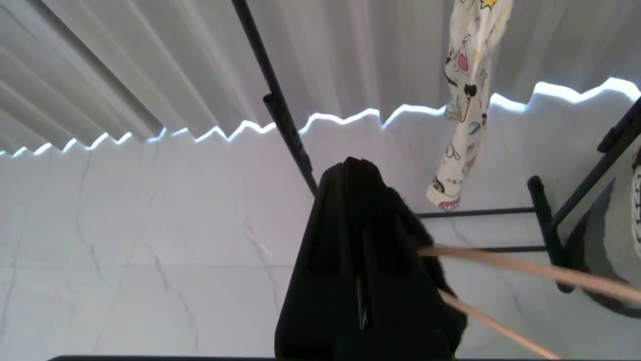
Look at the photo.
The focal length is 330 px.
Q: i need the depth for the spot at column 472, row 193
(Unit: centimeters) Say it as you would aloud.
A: One hundred nineteen centimetres.
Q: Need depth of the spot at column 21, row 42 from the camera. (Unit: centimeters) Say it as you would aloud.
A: One hundred nineteen centimetres.
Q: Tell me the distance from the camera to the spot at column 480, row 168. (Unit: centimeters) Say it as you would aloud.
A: One hundred twenty-two centimetres.
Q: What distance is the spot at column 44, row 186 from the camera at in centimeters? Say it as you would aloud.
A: One hundred sixty-one centimetres.
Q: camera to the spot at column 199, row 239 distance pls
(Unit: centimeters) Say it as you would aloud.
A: One hundred thirty-one centimetres.
